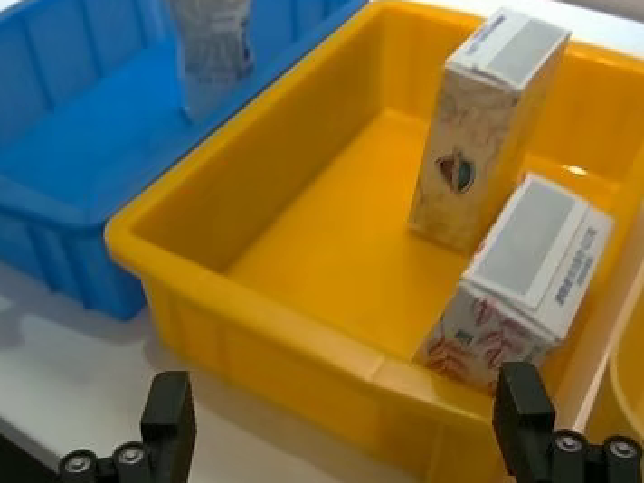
**For the log: distance between the spot at pixel (4, 118) and the spot at pixel (639, 33), in millimetres? Roughly is fine. Format: JSON**
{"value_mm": 416}

**Camera distance of the spot at pixel (445, 246), in millimetres? Roughly is fine. Format: JSON**
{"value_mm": 356}

**The spot at pixel (279, 411) is how far from the camera, in millimetres? Roughly is fine. Format: JSON**
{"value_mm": 295}

**Find the depth of the spot at pixel (538, 420). Answer in millimetres. Roughly is fine. Format: JSON**
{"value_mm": 157}

**Camera distance of the spot at pixel (639, 33), in millimetres? Roughly is fine. Format: JSON**
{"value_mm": 500}

**How far does the spot at pixel (4, 118) lie from the point of view of this shot, in millimetres? Roughly is fine. Format: JSON**
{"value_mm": 412}

**What distance is the spot at pixel (543, 263) from the camera at, in millimetres? Roughly is fine. Format: JSON**
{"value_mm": 215}

